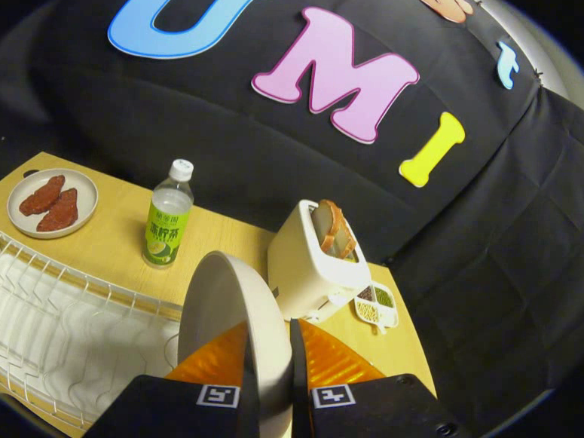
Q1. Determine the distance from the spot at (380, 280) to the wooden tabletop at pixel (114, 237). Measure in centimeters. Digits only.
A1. 64.8

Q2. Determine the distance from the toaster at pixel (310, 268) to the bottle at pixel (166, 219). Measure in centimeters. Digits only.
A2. 20.7

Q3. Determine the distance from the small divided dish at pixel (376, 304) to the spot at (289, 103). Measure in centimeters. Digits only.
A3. 54.9

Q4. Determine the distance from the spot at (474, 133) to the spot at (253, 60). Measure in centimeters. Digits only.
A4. 74.8

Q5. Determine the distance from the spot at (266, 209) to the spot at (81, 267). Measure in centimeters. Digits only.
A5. 46.8

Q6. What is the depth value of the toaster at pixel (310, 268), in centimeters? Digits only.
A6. 33.2

